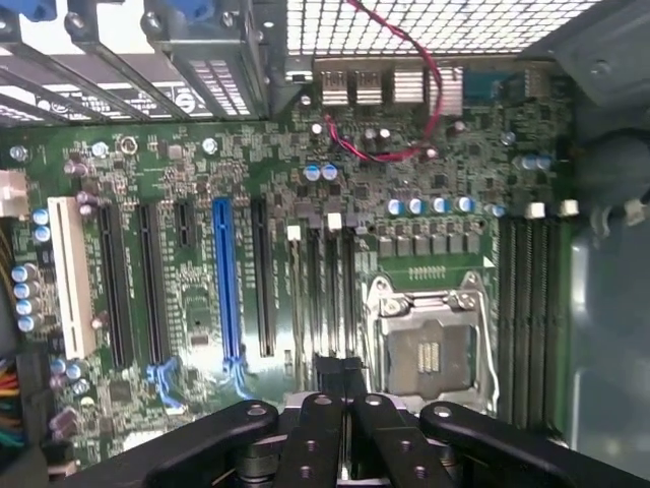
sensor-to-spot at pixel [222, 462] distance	0.090 meters
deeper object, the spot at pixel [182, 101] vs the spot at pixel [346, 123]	the spot at pixel [346, 123]
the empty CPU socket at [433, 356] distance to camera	0.239 meters
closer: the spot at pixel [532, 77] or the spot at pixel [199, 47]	the spot at pixel [199, 47]
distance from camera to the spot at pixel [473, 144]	0.230 meters
